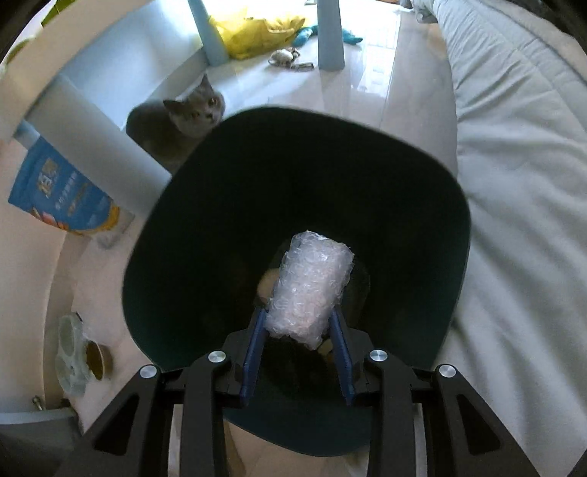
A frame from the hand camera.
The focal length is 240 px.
<question>What's the depth to pixel <138, 331>? Answer in mm. A rough figure will do.</question>
<answer>Roughly 134 mm.</answer>
<question>What's the depth to pixel <122, 267>? Answer in mm. A rough figure will do.</question>
<answer>Roughly 449 mm.</answer>
<question>What's the depth to pixel <339, 205>? Answer in mm. A rough figure will do.</question>
<answer>Roughly 280 mm.</answer>
<question>What's the depth to pixel <121, 161>? Answer in mm. A rough figure will do.</question>
<answer>Roughly 159 mm.</answer>
<question>What's the depth to pixel <191, 354>? Answer in mm. A rough figure will do.</question>
<answer>Roughly 169 mm.</answer>
